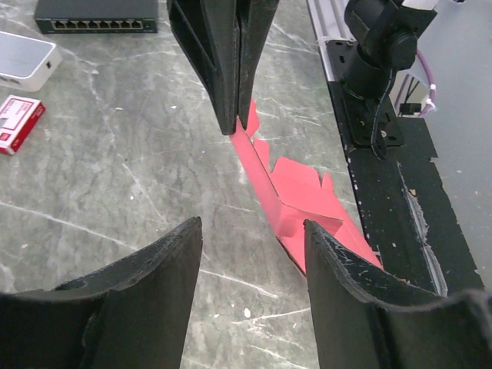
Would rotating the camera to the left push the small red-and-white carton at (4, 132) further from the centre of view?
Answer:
no
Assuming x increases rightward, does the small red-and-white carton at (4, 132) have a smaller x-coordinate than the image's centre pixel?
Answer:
yes
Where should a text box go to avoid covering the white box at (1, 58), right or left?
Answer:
right
